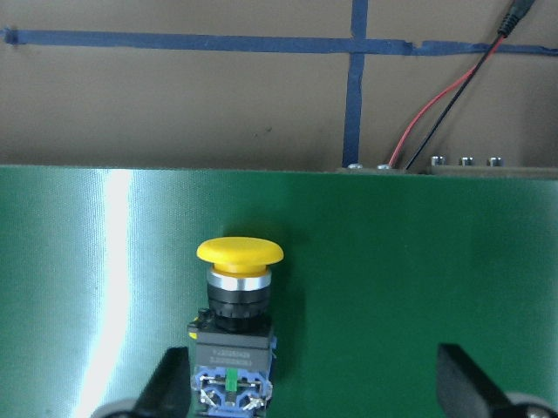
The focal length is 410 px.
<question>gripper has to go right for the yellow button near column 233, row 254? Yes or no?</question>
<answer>No</answer>
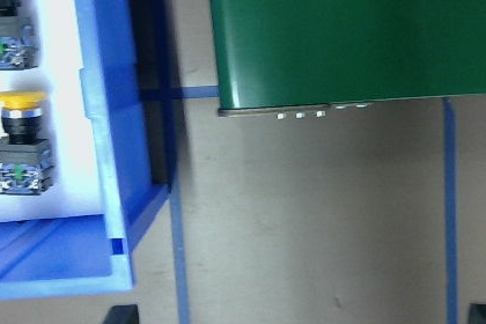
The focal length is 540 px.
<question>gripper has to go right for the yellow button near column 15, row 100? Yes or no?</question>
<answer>No</answer>
